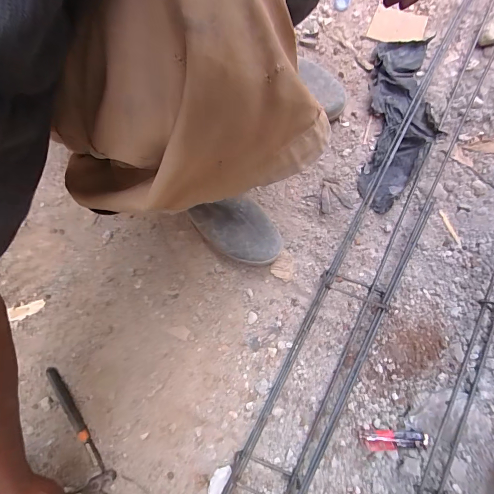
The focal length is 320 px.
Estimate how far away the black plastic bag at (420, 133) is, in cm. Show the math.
Edges: (402, 43), (383, 214)
Physical size ≈ 34.3 cm
Size in the image = sqrt((402 - 383)^2 + (214 - 43)^2) = 172 px
Distance from the camera = focal length * physical size / size in the image = 320 * 34.3 / 172 = 63.8 cm
